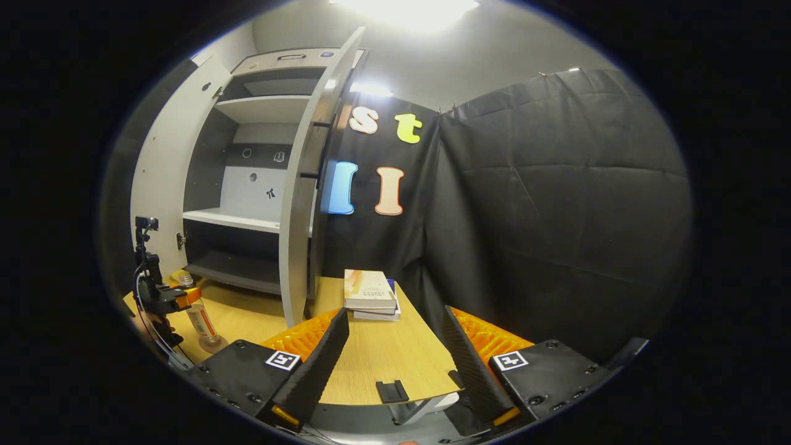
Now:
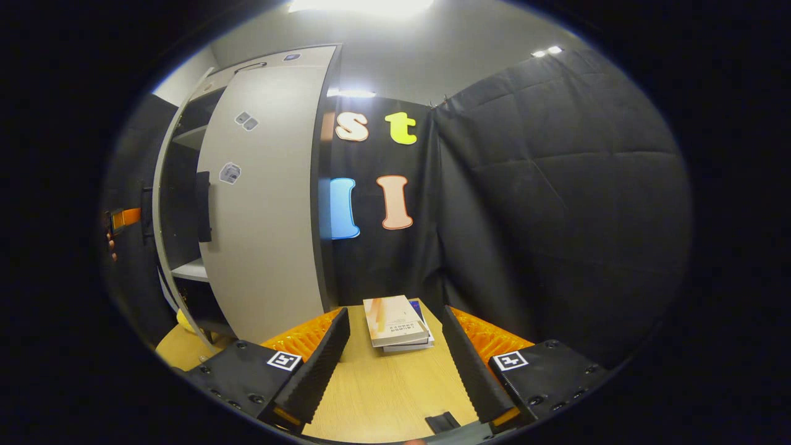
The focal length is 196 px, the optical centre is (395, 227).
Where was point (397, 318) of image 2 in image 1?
[371, 286]
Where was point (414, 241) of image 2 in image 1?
[401, 230]
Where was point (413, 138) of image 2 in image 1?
[416, 138]
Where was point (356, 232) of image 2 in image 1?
[350, 210]
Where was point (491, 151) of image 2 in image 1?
[482, 157]
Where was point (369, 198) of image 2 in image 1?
[367, 183]
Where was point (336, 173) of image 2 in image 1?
[343, 158]
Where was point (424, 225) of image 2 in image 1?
[413, 217]
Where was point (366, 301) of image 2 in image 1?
[347, 271]
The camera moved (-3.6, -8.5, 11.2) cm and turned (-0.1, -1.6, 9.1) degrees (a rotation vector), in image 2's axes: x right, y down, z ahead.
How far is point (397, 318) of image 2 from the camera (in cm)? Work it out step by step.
Match in image 1: (371, 286)
Lens distortion: too large to triangulate
Depth ≈ 60.7 cm
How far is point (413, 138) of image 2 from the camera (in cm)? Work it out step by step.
Match in image 1: (416, 138)
Lens distortion: too large to triangulate
Depth ≈ 109.9 cm
